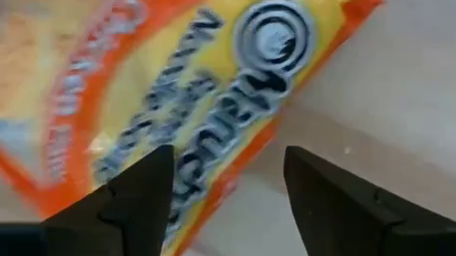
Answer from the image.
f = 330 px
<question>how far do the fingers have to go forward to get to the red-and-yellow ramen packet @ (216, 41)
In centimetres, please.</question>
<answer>1.4</answer>
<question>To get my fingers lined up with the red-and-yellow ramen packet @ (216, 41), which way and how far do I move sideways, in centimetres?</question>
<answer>left by 0.5</answer>
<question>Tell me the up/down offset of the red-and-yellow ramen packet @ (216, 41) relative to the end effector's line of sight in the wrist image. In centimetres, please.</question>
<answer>up by 3.7</answer>
